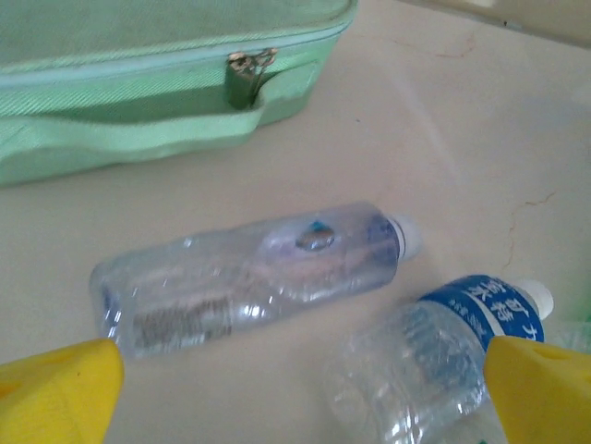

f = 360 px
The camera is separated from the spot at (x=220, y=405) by 0.199 m.
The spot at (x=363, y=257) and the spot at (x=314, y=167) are 0.097 m apart.
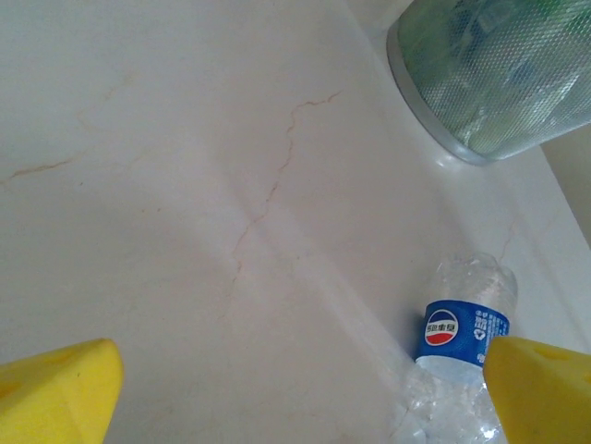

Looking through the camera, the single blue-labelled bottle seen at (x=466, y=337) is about 0.235 m away.
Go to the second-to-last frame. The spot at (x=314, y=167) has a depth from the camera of 0.275 m.
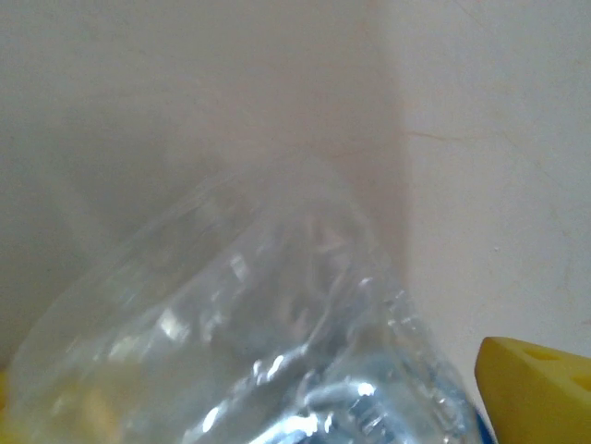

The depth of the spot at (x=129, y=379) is 0.084 m.
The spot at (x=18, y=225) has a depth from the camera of 0.075 m.
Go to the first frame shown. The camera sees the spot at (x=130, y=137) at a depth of 0.191 m.
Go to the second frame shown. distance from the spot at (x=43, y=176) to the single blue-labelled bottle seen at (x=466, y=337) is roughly 0.263 m
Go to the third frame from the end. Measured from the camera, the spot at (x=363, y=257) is 0.203 m away.
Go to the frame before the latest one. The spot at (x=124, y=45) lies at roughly 0.230 m from the camera.
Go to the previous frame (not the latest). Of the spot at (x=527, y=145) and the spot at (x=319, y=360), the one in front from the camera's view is the spot at (x=319, y=360).
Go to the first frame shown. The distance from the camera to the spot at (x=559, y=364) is 0.073 m.
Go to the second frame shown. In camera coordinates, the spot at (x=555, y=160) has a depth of 0.598 m.
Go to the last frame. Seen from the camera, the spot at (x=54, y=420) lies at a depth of 0.068 m.
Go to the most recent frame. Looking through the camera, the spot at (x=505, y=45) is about 0.138 m away.
